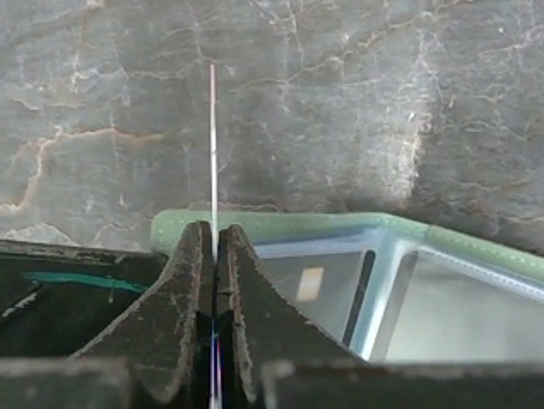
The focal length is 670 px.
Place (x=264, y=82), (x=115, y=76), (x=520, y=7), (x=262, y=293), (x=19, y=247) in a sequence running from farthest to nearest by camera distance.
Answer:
1. (x=115, y=76)
2. (x=264, y=82)
3. (x=520, y=7)
4. (x=19, y=247)
5. (x=262, y=293)

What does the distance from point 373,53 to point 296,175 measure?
5.5 centimetres

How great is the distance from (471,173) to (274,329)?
0.529 feet

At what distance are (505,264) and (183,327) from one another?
167 millimetres

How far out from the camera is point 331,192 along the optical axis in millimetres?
260

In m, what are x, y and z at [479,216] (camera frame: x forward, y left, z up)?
(0.235, -0.071, -0.004)

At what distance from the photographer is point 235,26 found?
27.5 centimetres

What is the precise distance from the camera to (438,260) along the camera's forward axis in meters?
0.242

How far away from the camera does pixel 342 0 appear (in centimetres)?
25.2

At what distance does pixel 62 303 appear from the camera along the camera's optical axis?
0.587 feet

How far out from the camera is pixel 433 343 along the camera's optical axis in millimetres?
245

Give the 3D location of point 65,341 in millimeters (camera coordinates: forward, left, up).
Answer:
(178, 55, -36)

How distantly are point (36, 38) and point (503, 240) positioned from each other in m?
0.240

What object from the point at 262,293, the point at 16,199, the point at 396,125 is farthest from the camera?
the point at 16,199

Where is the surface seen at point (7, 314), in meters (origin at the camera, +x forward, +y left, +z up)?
(0.171, 0.069, -0.028)

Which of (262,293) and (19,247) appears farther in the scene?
(19,247)

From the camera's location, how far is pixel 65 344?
17.8 centimetres

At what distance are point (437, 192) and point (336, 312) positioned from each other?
5.8cm

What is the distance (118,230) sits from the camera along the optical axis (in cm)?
31.2

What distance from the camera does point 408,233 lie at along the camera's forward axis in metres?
0.246

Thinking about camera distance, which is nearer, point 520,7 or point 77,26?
point 520,7

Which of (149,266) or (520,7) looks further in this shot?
(520,7)

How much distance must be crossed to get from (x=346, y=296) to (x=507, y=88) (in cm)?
9.4
